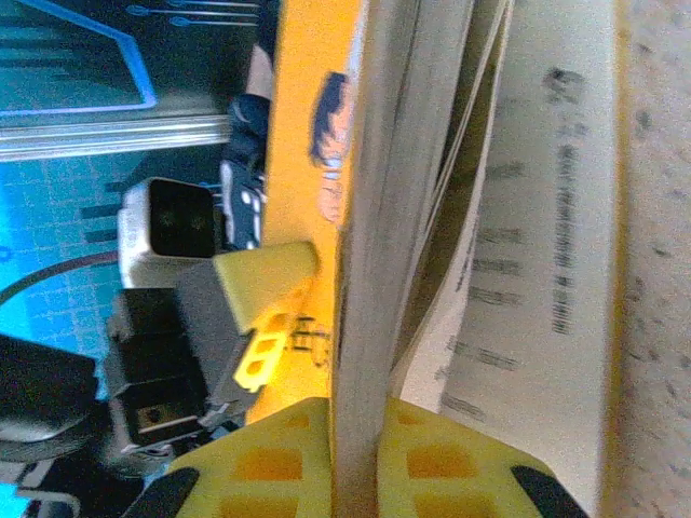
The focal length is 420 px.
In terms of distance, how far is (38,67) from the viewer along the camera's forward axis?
0.499 meters

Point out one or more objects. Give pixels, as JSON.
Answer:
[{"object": "loose pages", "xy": [540, 248]}]

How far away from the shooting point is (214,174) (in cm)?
77.9

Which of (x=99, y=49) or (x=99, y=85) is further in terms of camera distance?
(x=99, y=85)

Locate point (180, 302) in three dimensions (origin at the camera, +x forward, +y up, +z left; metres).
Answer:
(0.180, -0.017, 0.071)

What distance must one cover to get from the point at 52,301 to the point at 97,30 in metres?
0.470

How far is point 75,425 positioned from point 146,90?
0.529 m

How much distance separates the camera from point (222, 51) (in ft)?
1.737

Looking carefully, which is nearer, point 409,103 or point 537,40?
point 409,103

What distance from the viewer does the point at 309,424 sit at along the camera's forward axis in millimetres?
78

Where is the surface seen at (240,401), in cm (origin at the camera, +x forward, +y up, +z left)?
(17.6, -5.8, 4.5)

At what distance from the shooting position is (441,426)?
7.5cm

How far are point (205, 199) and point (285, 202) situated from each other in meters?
0.080

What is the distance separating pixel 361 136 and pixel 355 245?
0.053 ft

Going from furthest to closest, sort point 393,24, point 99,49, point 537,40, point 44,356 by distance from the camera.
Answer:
point 99,49
point 44,356
point 537,40
point 393,24

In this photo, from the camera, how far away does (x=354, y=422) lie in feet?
0.223

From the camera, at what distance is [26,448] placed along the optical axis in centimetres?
21.5

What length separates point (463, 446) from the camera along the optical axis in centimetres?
6.9
